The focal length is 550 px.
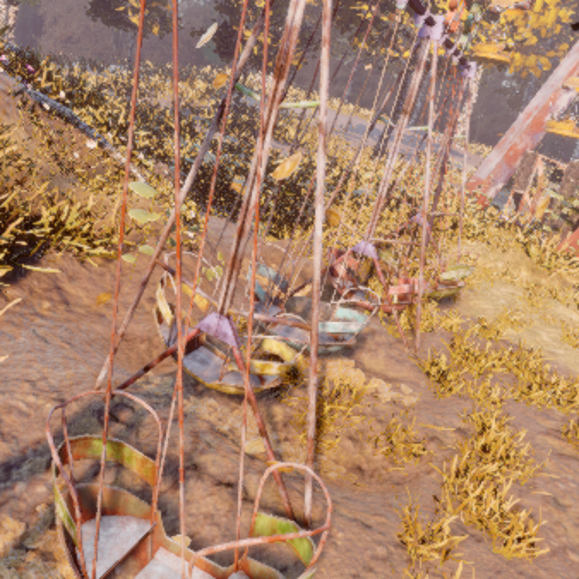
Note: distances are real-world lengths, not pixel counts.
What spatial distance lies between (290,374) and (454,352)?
4.40 meters

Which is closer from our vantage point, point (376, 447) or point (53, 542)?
point (53, 542)

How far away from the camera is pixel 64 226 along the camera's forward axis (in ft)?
32.5

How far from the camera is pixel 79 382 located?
724 centimetres

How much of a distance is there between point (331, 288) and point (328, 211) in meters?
8.44

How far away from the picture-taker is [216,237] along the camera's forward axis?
15667 mm

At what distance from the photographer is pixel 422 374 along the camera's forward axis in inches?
438

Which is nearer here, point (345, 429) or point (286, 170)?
point (286, 170)

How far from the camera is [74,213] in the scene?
10.2 m

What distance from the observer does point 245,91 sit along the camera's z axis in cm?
543

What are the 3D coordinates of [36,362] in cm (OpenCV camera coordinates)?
(-350, 100, 733)

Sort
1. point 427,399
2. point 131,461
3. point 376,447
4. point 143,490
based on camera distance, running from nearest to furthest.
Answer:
point 131,461 < point 143,490 < point 376,447 < point 427,399

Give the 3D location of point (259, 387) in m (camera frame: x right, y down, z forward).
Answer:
(-0.47, 1.31, 7.89)

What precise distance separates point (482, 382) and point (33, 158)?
32.5 ft

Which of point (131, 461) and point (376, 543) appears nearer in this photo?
point (131, 461)

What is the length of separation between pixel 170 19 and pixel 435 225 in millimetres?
33254

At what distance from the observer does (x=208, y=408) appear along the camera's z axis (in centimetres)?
831

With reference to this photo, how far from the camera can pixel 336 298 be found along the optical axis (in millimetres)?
15038

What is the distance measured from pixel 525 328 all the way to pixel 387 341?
5162 mm

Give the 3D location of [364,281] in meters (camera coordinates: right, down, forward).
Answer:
(2.01, -0.33, 16.34)

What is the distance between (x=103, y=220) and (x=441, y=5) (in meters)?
28.6

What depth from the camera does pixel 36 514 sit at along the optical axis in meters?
5.58

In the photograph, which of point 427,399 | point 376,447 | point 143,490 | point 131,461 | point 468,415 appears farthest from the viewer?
point 427,399
